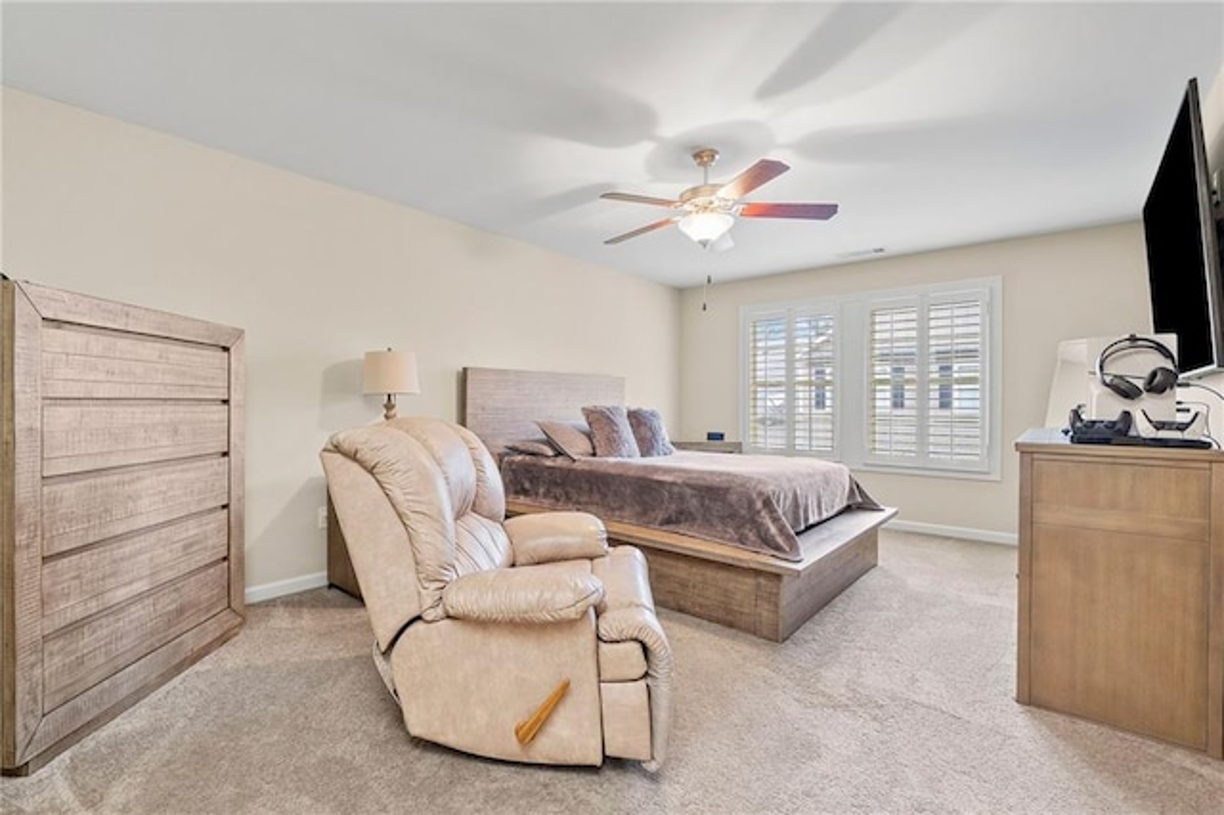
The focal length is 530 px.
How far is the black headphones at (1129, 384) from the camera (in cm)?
197.1
